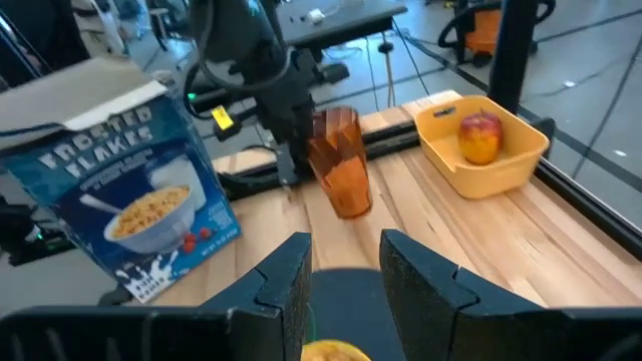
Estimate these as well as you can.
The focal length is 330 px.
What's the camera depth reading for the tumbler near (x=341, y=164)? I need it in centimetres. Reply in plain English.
The depth is 45.8 cm.

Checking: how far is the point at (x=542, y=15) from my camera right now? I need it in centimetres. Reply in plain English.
Its depth is about 289.9 cm.

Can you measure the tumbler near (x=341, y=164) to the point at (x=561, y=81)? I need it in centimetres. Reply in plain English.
252.2 cm or so.

